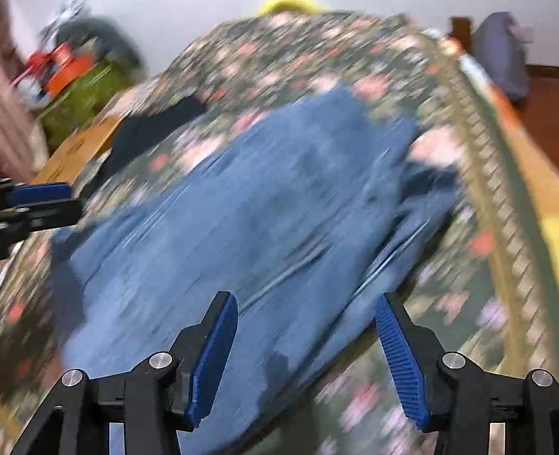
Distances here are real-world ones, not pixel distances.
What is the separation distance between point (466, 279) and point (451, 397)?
0.541 ft

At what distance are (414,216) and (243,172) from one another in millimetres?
132

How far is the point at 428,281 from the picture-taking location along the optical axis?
20.6 centimetres

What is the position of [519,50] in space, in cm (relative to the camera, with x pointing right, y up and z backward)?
(106.4, 80.9, -93.3)

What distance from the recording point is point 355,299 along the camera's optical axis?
7.33 inches

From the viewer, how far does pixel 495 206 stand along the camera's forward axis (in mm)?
225

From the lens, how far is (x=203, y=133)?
1.254ft

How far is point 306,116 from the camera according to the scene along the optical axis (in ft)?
0.877

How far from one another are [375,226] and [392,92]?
9.97 inches

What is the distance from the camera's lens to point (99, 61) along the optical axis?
1.384 meters

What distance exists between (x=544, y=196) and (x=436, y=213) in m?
0.136

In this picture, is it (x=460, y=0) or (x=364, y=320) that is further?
(x=460, y=0)

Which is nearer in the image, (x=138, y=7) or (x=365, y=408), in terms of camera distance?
(x=365, y=408)

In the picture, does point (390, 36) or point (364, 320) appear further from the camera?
point (390, 36)

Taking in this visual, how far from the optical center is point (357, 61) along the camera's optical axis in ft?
1.455

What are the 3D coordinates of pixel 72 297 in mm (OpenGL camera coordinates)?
(-164, -55, -203)

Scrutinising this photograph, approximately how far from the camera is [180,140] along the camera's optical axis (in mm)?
385

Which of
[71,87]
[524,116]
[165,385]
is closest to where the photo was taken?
[165,385]

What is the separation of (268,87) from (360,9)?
1187mm

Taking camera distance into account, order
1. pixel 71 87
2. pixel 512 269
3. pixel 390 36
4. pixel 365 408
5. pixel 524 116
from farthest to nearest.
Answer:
pixel 71 87
pixel 524 116
pixel 390 36
pixel 512 269
pixel 365 408

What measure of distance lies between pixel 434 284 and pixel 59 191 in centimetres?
30.0

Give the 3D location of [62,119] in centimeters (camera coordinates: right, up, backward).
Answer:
(-122.8, 59.2, -137.3)

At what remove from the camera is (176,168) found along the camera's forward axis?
353 millimetres
